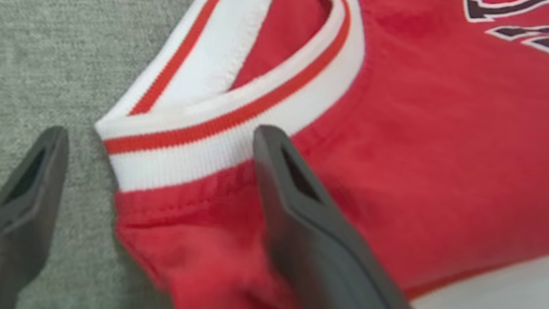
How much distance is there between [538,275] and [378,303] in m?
0.07

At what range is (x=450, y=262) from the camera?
10.6 cm

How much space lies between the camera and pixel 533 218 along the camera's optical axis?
11.2cm

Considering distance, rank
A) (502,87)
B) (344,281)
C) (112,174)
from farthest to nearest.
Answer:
(502,87), (112,174), (344,281)

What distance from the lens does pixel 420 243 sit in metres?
0.10

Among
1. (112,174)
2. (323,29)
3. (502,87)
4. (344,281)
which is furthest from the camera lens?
(502,87)

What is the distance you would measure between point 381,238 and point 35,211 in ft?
0.22

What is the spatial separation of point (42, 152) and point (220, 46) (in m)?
0.05

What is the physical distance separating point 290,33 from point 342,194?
0.137ft

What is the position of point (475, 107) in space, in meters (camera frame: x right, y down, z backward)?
(0.051, -0.013, -0.134)

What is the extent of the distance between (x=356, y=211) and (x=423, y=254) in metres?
0.01

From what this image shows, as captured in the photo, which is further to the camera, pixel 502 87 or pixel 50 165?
pixel 502 87

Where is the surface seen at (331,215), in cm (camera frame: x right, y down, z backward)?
(0.9, 1.0, -8.1)

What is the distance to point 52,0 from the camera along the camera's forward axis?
10.8cm

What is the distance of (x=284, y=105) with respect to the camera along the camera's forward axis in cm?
10.4

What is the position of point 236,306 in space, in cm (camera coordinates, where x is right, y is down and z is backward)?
(-0.7, 2.6, -8.0)

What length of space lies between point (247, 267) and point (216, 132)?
2.8 centimetres

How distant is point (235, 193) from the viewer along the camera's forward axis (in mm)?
94

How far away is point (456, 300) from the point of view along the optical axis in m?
0.11

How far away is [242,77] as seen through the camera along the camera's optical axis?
4.09 inches

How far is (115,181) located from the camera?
0.308 ft

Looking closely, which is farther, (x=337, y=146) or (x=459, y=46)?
(x=459, y=46)

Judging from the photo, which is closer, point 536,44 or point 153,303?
point 153,303
